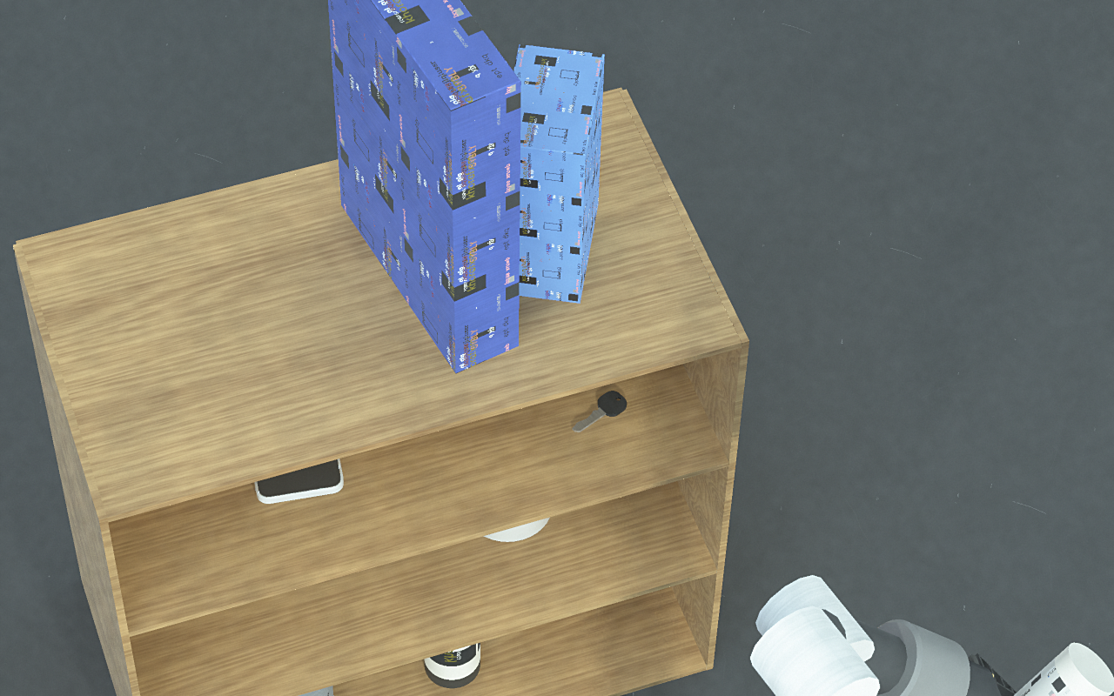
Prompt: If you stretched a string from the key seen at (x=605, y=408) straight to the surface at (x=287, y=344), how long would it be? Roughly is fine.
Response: 0.3 m

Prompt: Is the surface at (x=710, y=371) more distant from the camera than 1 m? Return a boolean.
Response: true

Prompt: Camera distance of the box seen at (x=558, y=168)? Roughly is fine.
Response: 2.2 m

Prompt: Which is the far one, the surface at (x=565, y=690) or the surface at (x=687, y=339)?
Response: the surface at (x=565, y=690)

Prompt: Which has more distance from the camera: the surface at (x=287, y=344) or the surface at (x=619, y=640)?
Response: the surface at (x=619, y=640)

